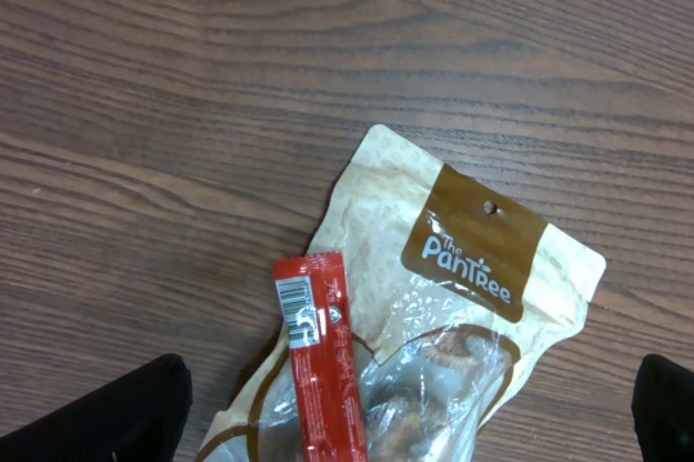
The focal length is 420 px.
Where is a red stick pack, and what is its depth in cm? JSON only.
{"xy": [310, 276], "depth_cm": 19.9}
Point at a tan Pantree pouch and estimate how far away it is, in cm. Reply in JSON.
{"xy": [474, 279], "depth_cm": 20.7}
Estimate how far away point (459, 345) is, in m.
0.21
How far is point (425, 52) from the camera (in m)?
0.23
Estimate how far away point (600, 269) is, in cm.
24.1
